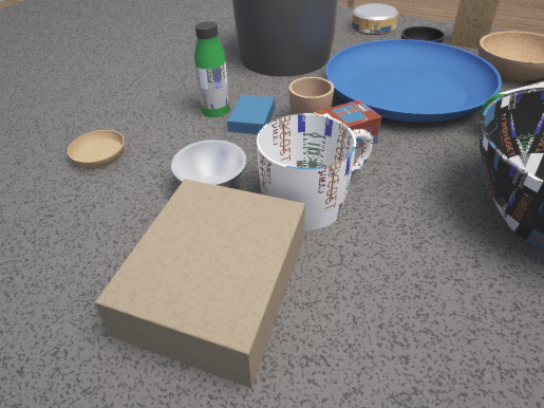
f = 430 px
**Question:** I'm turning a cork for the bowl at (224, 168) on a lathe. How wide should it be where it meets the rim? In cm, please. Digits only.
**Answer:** 8

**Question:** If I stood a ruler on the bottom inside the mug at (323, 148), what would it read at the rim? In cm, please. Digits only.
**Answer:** 8

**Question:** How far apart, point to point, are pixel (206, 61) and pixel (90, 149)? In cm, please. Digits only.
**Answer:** 20

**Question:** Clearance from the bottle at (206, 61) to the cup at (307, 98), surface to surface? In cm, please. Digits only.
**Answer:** 9

